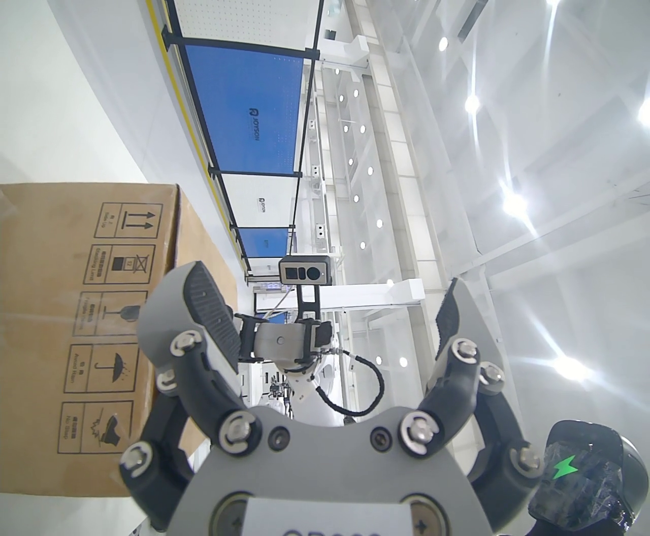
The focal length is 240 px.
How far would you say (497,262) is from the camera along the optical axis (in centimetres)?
432.6

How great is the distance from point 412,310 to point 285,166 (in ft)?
14.58

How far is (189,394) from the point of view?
0.216 ft

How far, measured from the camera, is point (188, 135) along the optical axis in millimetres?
2270

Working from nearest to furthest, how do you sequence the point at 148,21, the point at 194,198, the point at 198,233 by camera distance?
the point at 198,233 < the point at 148,21 < the point at 194,198

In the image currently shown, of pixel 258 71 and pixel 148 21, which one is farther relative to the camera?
pixel 258 71

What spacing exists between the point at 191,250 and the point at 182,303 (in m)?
0.18

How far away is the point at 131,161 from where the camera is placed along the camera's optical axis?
396 mm

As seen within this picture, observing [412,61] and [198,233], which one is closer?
[198,233]

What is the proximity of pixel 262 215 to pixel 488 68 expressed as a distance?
4.84 meters

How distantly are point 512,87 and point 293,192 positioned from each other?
13.468ft

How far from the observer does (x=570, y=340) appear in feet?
10.54

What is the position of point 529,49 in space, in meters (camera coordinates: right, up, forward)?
(3.156, 3.464, 3.412)

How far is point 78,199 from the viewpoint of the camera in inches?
7.53

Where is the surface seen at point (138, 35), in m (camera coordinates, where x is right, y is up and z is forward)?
(-1.188, 1.437, 1.348)

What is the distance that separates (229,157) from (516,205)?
14.842 ft

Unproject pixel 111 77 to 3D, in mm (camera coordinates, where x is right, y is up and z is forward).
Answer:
(-1154, 1000, 1161)

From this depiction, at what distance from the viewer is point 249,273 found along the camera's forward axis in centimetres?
599.8

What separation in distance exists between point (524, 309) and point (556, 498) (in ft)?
14.55

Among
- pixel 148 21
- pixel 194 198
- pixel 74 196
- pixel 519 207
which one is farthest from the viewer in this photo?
pixel 519 207

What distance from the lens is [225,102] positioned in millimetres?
2200

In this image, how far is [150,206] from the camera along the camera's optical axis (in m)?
0.20

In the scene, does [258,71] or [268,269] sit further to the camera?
[268,269]
